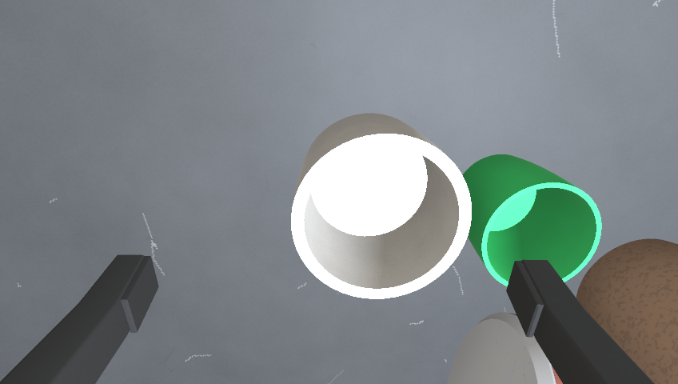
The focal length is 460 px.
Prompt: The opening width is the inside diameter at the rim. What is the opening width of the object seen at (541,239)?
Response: approximately 1.6 inches

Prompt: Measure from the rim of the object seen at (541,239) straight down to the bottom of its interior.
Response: approximately 1.7 inches

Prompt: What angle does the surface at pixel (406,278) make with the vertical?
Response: approximately 1°

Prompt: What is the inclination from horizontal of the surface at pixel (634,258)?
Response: approximately 79°

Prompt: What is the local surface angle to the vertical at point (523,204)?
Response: approximately 90°

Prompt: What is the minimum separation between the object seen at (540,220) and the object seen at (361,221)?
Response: approximately 0.2 inches

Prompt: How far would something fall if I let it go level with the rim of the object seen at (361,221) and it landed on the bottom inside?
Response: approximately 1.6 inches

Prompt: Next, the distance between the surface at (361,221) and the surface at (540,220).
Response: approximately 3.2 inches

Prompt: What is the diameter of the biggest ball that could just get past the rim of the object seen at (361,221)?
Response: approximately 2.2 inches

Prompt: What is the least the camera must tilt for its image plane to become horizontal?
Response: approximately 22°

